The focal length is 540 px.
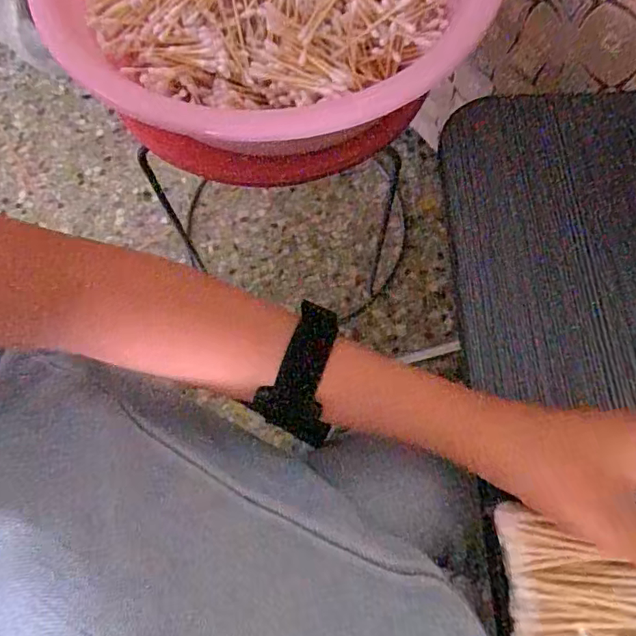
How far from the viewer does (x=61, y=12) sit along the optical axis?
35.9 centimetres

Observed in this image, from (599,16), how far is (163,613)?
0.512 metres

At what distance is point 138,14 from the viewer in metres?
0.360

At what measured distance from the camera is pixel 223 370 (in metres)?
0.289

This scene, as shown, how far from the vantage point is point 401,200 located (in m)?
0.882

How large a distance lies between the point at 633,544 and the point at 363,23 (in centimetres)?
35.3

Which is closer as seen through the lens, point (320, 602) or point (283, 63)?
point (320, 602)

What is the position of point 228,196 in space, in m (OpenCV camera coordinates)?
(-0.152, -0.211, 0.887)

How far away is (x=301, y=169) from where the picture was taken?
436 millimetres

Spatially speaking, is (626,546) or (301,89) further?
(301,89)

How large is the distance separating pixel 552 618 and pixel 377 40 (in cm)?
35.5

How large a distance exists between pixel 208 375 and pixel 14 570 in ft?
0.394

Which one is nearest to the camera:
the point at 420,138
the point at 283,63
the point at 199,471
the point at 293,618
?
the point at 293,618

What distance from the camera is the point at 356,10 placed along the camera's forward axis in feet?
1.205

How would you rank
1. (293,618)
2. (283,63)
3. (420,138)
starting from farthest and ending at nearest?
(420,138) → (283,63) → (293,618)

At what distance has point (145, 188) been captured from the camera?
89.0cm

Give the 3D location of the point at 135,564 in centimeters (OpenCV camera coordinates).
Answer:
(-8.0, 10.4, 25.4)

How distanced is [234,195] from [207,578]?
2.379ft

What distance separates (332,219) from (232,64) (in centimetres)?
53.3

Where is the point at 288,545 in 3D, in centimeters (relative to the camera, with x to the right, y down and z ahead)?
(-1.4, 9.9, 26.5)

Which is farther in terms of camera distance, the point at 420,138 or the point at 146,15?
the point at 420,138

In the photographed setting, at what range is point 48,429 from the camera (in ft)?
1.003

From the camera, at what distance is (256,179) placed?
44.3 cm
